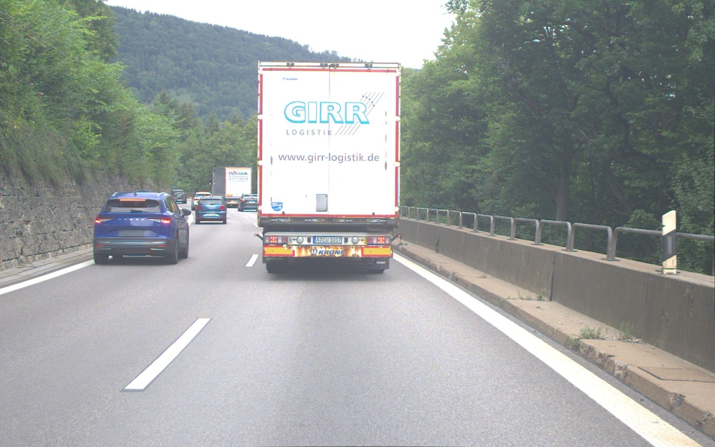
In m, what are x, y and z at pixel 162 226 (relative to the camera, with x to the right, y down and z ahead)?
(-4.07, 0.15, 26.88)

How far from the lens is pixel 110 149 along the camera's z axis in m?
40.9

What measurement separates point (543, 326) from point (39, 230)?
15663 millimetres

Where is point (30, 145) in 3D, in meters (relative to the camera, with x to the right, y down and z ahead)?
(-7.20, -1.61, 28.29)

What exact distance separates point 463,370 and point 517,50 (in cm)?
3232

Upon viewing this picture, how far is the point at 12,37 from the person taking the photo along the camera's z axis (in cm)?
2830

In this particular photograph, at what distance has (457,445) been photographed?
8.06 m

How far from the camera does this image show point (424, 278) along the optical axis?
2438 cm

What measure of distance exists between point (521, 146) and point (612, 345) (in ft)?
122

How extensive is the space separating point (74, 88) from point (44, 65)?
2989 mm

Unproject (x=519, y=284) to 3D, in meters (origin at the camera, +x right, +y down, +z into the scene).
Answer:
(2.78, 1.10, 21.51)

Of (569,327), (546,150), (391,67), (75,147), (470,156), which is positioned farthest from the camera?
(470,156)

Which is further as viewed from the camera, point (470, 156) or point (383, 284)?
point (470, 156)

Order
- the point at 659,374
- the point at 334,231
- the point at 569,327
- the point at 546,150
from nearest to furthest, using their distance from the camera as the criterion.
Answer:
the point at 659,374 → the point at 569,327 → the point at 334,231 → the point at 546,150

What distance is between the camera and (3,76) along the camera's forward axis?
93.5ft

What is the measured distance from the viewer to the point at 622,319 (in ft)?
46.6

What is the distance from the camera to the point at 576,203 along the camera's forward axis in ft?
154

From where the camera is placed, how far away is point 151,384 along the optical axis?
10.5 metres

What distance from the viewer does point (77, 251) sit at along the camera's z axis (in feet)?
103

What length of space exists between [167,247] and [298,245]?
540 cm

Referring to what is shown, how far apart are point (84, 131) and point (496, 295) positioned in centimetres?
1987

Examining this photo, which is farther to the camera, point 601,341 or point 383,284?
point 383,284
